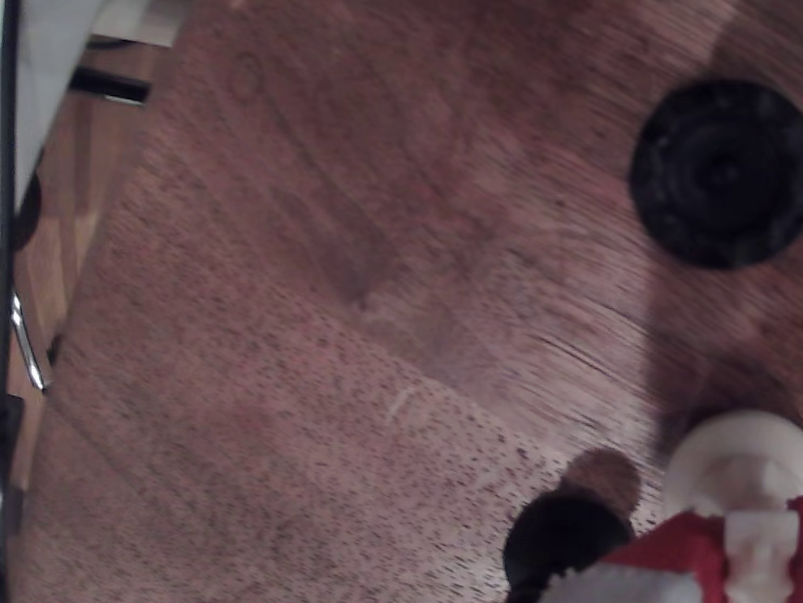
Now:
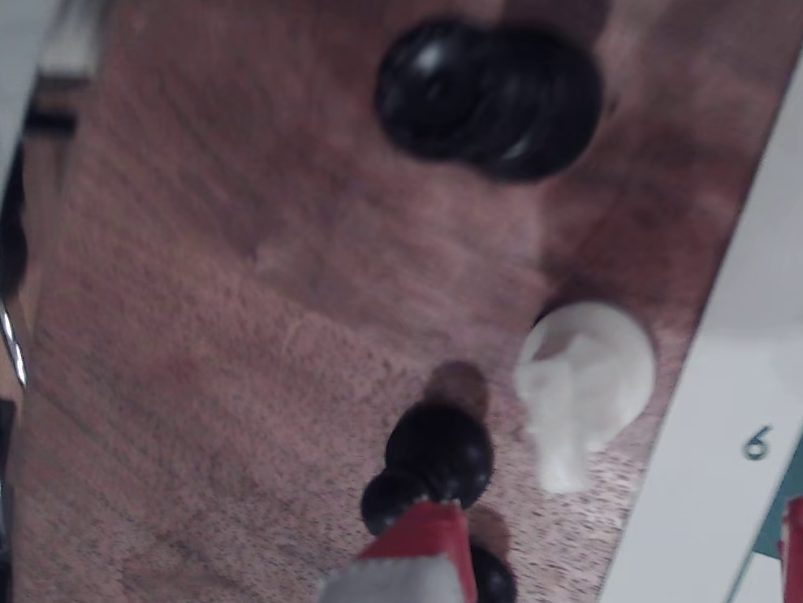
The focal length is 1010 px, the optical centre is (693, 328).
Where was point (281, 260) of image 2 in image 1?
[397, 312]
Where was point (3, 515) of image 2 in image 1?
[2, 528]
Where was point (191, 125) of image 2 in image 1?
[295, 131]
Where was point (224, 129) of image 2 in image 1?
[339, 142]
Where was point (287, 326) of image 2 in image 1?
[397, 391]
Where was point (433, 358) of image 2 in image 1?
[581, 450]
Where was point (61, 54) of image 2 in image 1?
[122, 16]
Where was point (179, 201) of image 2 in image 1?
[270, 221]
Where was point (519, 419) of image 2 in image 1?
hidden
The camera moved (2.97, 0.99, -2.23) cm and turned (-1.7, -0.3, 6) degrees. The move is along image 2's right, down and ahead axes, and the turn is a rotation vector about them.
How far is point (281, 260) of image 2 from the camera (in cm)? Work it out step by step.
Match in image 1: (397, 312)
Lens distortion: too large to triangulate
Depth ≈ 16.0 cm
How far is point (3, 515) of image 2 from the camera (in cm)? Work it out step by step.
Match in image 1: (2, 528)
Lens distortion: too large to triangulate
Depth ≈ 19.7 cm
